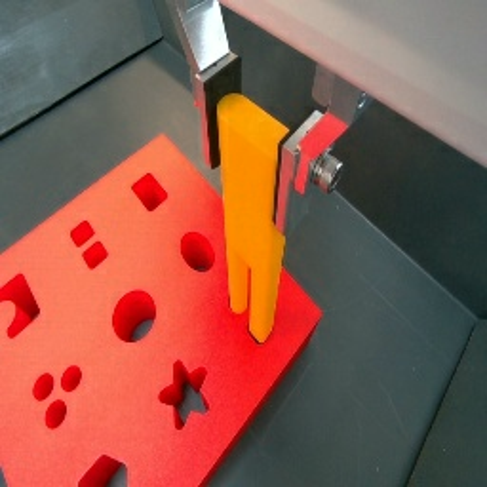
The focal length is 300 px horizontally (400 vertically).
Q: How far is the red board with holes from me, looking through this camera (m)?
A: 0.232
